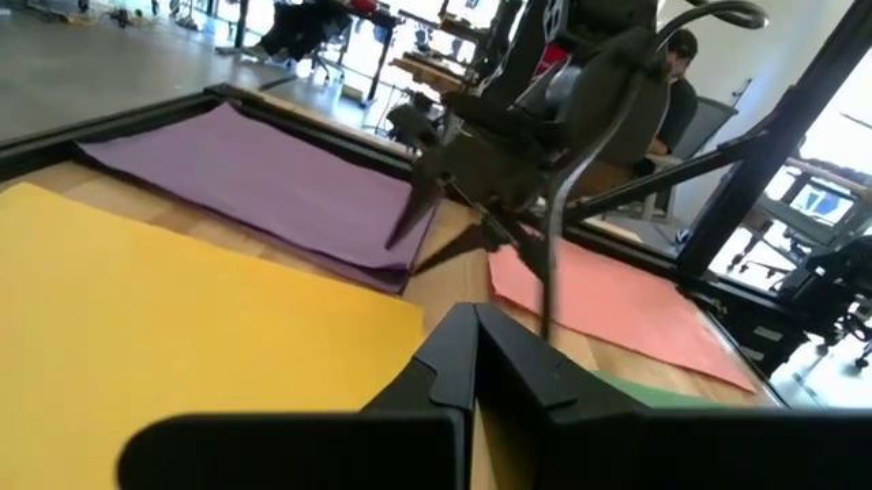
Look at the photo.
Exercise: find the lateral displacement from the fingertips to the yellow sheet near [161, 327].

Left: 7.1 inches.

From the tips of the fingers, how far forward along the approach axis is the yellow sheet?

5.5 inches.

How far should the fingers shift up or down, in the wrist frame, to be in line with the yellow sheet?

Down: 3.2 inches.

